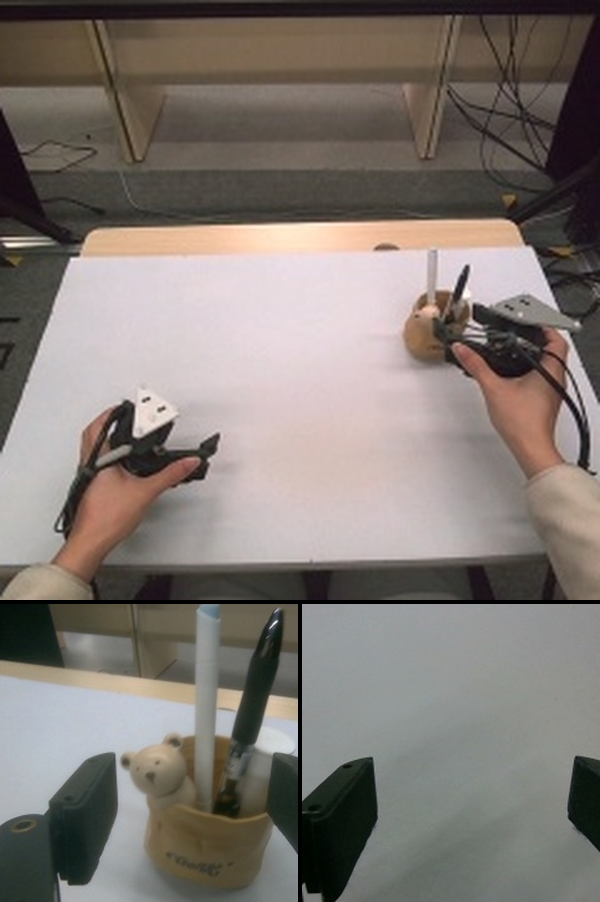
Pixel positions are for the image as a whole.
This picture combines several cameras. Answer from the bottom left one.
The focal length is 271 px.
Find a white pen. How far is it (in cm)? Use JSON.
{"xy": [206, 710], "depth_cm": 15.7}
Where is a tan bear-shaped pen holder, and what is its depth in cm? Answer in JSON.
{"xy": [204, 838], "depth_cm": 14.0}
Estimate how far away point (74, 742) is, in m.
0.315
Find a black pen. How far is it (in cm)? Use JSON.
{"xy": [254, 702], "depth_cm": 11.6}
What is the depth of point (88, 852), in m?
0.071
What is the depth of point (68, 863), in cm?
7.0
